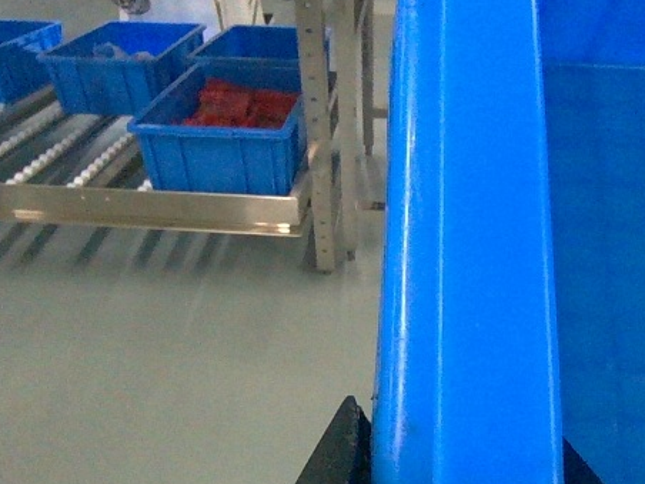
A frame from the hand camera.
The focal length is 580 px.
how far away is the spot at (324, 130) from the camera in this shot The spot at (324, 130) sits about 135.9 centimeters away.
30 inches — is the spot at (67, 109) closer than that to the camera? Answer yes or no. no
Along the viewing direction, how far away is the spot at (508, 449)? Around 6.4 centimeters.
